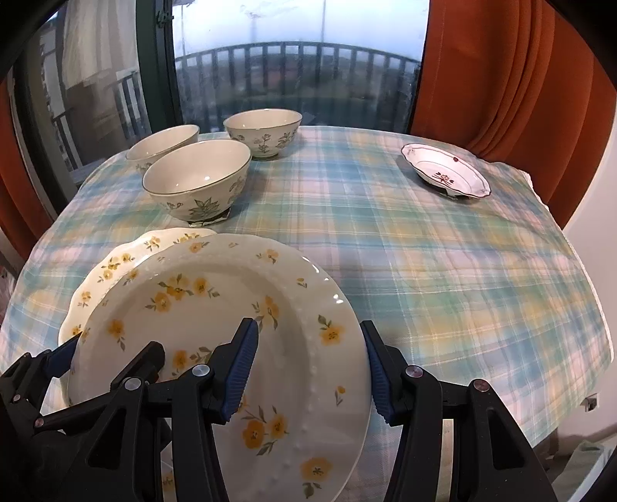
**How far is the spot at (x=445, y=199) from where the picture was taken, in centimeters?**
Roughly 31.4 centimeters

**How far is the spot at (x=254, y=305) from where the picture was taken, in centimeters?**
Roughly 13.9 centimeters

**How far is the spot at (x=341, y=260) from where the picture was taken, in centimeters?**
Roughly 22.8 centimeters

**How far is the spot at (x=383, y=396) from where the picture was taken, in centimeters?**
Roughly 7.3 centimeters

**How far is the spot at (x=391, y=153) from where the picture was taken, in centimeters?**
Roughly 40.1 centimeters

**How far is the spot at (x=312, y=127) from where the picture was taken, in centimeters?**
Roughly 43.6 centimeters

